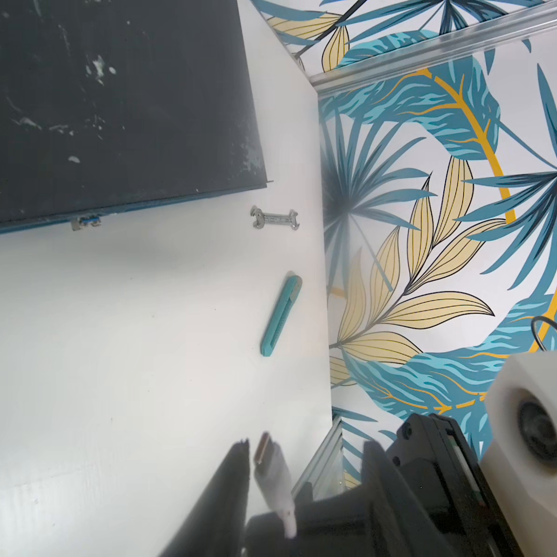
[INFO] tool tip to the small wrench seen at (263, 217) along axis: 38.0cm
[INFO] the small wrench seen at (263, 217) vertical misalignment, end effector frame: 4.4cm down
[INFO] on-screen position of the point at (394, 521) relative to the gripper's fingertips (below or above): below
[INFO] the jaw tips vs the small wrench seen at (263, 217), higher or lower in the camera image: lower
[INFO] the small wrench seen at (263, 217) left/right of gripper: left
